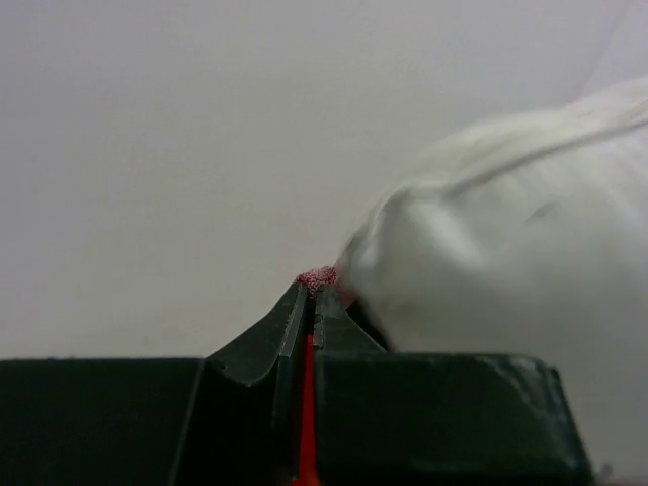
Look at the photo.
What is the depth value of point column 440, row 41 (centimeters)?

59.5 centimeters

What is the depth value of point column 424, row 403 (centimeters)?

3.1 centimeters

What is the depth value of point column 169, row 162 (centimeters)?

46.0 centimeters

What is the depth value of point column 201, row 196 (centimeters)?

51.1 centimeters

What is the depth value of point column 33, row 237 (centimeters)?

41.8 centimeters

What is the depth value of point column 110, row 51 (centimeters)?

36.8 centimeters

